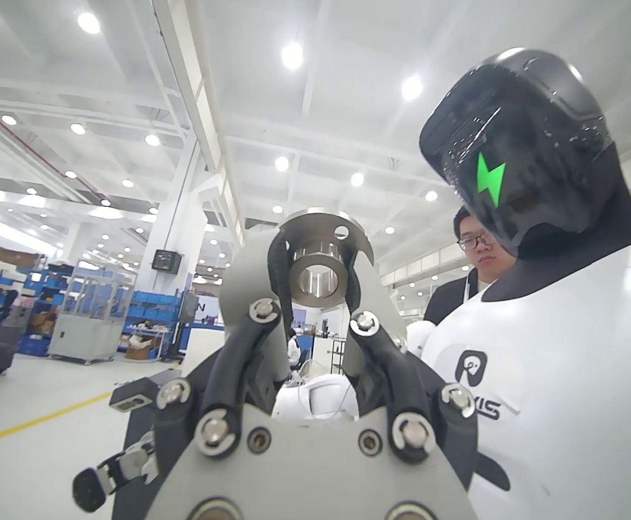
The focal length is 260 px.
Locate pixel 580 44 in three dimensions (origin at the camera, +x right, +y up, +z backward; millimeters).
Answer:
(3804, 3086, -3263)

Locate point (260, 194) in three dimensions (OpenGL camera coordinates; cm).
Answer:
(-154.9, 187.9, -743.9)

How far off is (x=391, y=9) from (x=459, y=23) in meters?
0.970

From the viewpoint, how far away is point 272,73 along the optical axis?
4396 millimetres

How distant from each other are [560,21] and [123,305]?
30.095 feet

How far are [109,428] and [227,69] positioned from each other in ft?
17.813

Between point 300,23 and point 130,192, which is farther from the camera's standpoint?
point 130,192

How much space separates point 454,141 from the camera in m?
0.314

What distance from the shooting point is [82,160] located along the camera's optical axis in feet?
20.369

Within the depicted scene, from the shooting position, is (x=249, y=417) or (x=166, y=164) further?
(x=166, y=164)

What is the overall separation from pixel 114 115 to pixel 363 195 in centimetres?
581.3

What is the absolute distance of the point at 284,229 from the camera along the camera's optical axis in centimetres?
12.6

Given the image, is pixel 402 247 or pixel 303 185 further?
pixel 402 247

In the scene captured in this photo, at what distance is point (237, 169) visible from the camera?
21.904 ft

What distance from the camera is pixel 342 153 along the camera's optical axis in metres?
5.706

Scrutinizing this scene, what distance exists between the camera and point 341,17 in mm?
3560

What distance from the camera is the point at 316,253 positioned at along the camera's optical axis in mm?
119

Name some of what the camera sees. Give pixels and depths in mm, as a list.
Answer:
- central hub (315, 280): 136 mm
